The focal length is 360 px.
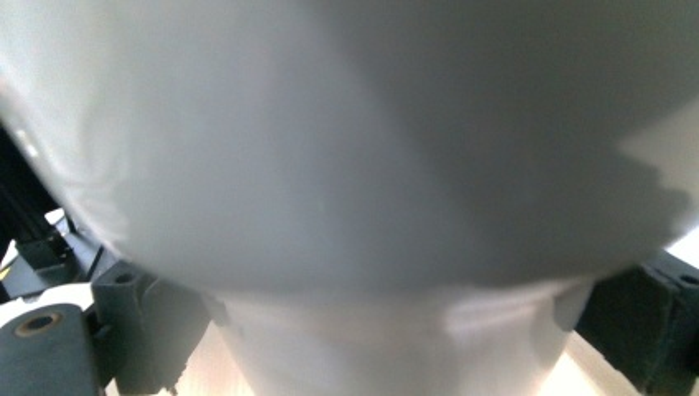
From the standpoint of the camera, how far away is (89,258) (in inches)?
54.70

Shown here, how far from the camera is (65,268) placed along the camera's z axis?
4.353 ft

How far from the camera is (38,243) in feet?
4.157

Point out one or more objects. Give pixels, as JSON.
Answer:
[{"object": "tumbler", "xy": [347, 165]}]

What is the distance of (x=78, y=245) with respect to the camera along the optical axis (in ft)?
4.777

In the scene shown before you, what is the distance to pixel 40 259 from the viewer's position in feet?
4.271
